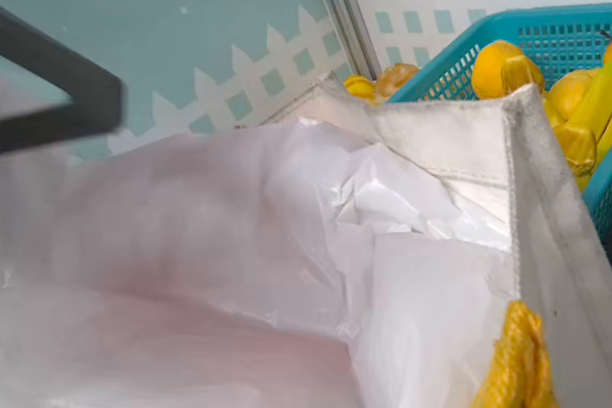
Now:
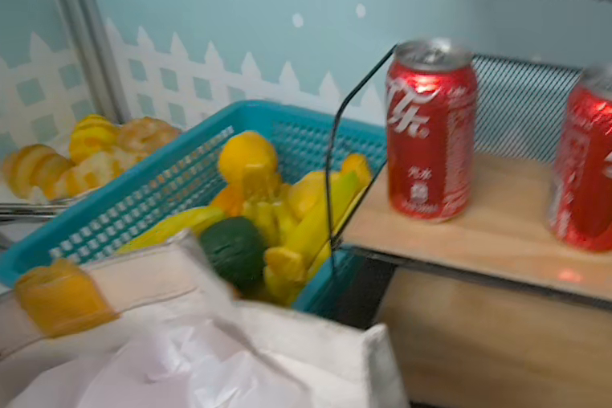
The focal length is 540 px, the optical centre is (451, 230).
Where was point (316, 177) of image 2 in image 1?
[574, 76]
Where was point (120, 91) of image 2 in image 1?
[371, 49]
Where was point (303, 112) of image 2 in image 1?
[551, 11]
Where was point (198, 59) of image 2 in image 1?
out of view
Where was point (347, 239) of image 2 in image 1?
out of view
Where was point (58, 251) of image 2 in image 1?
hidden
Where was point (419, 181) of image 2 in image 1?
out of view
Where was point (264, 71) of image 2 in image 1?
out of view
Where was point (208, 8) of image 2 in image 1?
out of view
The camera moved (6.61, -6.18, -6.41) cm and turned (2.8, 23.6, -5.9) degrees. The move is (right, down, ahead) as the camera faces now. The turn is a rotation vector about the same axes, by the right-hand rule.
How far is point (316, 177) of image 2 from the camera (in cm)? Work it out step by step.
In image 1: (574, 76)
Lens distortion: small, but non-square pixels can throw off triangulation
Depth ≈ 63.7 cm
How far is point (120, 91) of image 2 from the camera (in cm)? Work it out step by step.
In image 1: (371, 49)
Lens distortion: small, but non-square pixels can throw off triangulation
Depth ≈ 82.3 cm
